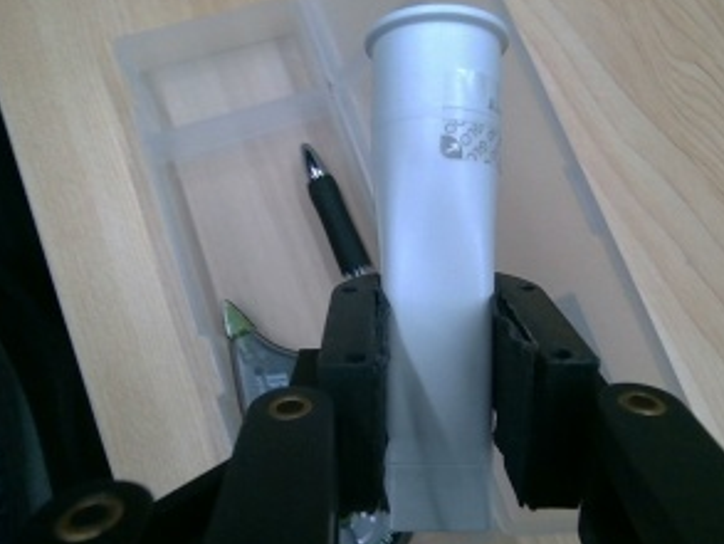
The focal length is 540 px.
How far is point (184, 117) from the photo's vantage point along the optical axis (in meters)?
0.22

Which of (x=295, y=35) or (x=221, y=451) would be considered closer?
(x=221, y=451)

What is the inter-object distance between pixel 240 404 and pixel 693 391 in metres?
0.17

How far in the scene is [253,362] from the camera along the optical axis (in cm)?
18.9

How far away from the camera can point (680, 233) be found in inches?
8.49

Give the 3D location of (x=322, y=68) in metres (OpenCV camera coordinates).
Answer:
(-0.016, -0.085, 0.226)

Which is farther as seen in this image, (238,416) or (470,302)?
(238,416)

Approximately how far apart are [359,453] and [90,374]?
0.508ft

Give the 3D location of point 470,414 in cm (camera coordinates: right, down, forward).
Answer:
(1.8, 2.3, 8.7)

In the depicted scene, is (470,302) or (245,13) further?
(245,13)

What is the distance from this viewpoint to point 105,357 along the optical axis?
0.642 ft

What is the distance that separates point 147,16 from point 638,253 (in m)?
0.23

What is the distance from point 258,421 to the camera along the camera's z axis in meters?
0.07

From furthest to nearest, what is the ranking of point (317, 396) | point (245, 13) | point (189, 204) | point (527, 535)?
point (245, 13), point (189, 204), point (527, 535), point (317, 396)

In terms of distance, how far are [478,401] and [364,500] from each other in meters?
0.03

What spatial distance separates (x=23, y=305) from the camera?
10.46 inches

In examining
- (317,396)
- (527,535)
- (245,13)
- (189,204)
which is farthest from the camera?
(245,13)

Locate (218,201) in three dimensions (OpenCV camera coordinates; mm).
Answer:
(-55, -27, 211)

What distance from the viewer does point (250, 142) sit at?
0.712ft

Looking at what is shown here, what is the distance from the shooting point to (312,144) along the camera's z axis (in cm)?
21.8

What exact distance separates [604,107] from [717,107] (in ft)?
0.17

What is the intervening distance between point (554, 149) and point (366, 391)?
18.3 centimetres

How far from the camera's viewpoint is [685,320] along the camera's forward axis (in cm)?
20.7
